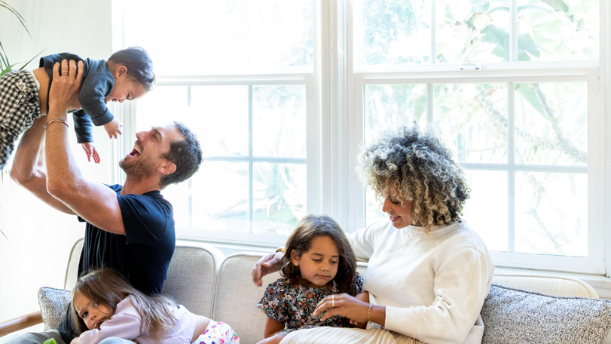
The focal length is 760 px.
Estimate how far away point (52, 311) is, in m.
2.86
